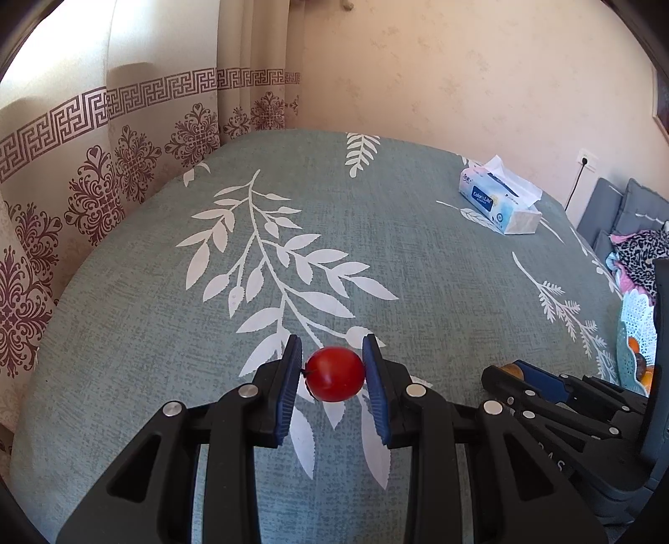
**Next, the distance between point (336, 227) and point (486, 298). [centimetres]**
Just about 17.0 centimetres.

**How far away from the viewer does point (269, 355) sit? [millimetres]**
163 millimetres from the camera.

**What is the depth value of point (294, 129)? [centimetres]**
Somewhere near 45.8 centimetres.

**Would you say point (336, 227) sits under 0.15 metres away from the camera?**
nope

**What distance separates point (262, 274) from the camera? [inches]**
8.4 inches from the camera.

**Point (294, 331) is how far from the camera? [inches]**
7.1 inches.

